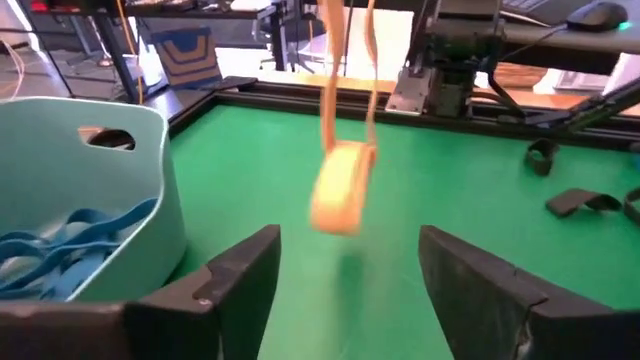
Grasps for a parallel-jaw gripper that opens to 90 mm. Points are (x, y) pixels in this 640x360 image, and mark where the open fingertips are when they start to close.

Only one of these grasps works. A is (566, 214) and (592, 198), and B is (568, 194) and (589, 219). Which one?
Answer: B

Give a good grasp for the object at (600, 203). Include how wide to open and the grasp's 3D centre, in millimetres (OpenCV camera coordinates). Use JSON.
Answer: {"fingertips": [[557, 185], [600, 229]], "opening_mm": 62, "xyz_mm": [242, 21, 304]}

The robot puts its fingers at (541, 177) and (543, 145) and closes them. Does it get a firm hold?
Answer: Yes

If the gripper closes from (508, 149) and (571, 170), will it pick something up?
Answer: Yes

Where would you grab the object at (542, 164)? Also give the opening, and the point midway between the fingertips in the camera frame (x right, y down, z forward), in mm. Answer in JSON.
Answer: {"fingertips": [[514, 152], [563, 166]], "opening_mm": 50, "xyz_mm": [247, -28, 368]}

